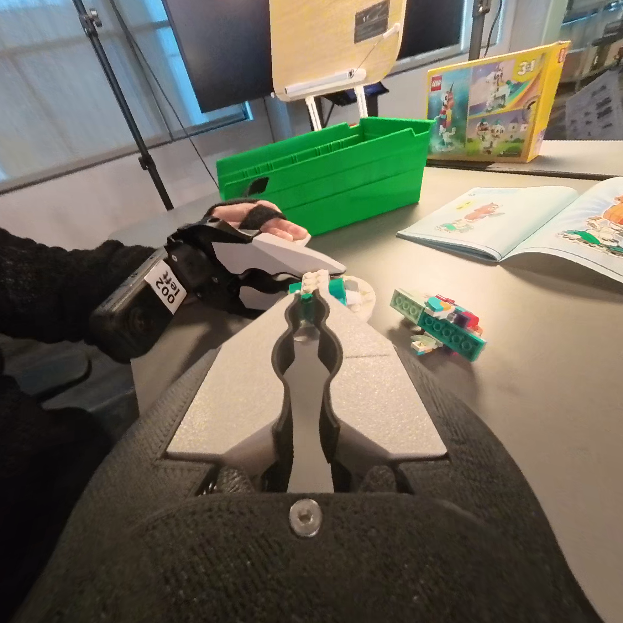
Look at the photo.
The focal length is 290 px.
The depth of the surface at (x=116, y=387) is 0.433 m.
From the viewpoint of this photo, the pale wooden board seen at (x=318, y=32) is 0.571 m away.
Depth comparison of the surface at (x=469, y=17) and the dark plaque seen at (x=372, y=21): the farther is the surface at (x=469, y=17).
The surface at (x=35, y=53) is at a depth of 1.925 m.
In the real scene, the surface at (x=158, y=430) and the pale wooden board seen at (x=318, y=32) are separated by 0.759 m, point to point.
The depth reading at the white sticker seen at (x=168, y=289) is 0.248 m.
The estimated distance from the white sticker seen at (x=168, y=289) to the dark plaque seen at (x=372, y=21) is 0.572 m.
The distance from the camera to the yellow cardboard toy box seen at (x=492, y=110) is 0.473 m.
